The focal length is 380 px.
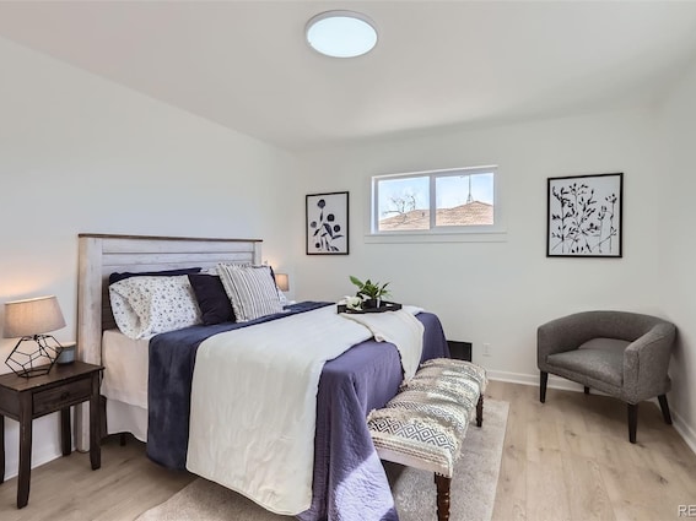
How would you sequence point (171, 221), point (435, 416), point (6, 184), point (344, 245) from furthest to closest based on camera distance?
point (344, 245), point (171, 221), point (6, 184), point (435, 416)

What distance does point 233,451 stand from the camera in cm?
186

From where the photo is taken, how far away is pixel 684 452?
2.24m

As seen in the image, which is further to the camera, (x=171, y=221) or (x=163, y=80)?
(x=171, y=221)

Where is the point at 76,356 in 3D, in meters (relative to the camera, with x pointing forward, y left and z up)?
(2.47, 1.72, -0.61)

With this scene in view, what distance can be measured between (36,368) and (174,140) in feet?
6.31

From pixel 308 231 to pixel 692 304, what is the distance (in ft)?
11.8

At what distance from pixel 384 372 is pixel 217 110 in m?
2.62

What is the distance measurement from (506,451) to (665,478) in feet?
2.71

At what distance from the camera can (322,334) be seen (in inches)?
83.9

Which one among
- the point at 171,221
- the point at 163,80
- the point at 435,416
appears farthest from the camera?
the point at 171,221

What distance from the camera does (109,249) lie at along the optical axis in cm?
266

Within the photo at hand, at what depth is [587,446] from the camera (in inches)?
92.6

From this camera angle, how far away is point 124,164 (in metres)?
2.84

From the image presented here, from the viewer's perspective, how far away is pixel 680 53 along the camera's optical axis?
7.23ft

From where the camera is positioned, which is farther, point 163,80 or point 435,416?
point 163,80

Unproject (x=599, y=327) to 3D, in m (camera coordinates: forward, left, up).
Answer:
(3.06, -2.12, -0.57)

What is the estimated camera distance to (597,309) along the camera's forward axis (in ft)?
10.6

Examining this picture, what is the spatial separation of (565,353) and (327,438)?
227 cm

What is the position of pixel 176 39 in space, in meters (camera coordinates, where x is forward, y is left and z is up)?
(2.18, 0.97, 1.25)

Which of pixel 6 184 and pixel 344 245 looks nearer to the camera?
pixel 6 184

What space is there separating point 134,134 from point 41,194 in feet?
2.63

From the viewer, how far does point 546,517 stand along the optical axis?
68.5 inches
